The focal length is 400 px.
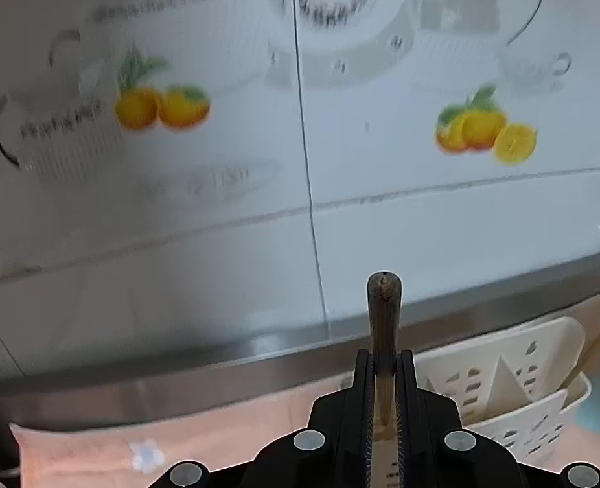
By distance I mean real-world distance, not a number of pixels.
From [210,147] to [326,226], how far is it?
108 millimetres

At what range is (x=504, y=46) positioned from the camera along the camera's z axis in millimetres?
251

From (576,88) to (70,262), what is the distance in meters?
0.455

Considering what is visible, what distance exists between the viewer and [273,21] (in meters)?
0.230

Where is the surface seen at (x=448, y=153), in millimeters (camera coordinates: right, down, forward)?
(114, -73, 292)

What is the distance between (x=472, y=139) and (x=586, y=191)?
0.162 metres

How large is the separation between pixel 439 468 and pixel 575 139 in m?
0.355

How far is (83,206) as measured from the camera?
269 mm

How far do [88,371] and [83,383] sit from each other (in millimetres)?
15

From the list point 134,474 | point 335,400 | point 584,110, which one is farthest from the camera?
point 134,474

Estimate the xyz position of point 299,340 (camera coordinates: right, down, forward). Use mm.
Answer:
(-2, 83, 339)

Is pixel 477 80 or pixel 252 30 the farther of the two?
pixel 477 80

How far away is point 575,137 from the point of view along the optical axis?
29.8cm

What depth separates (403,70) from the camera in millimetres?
256

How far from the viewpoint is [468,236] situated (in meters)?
0.335

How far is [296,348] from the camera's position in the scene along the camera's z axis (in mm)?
333

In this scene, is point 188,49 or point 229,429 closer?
point 188,49

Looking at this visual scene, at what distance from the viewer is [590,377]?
13.96 inches

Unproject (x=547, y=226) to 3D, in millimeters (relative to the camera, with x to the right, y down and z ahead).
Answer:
(244, -20, 344)

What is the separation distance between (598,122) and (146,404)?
1.665 ft

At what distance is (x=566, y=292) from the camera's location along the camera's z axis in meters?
0.362

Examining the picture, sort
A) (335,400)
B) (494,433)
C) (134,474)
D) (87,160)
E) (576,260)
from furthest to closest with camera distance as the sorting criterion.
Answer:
(576,260) → (134,474) → (87,160) → (494,433) → (335,400)
